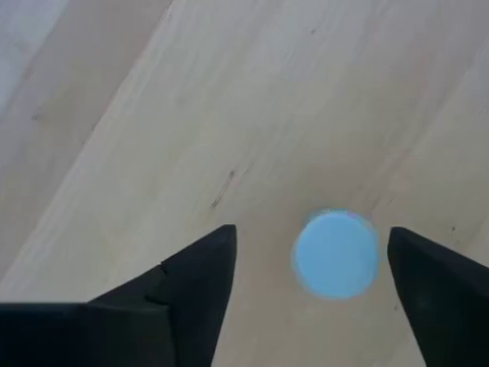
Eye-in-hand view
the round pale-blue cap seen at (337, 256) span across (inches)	1.0
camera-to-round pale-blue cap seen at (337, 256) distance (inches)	3.9
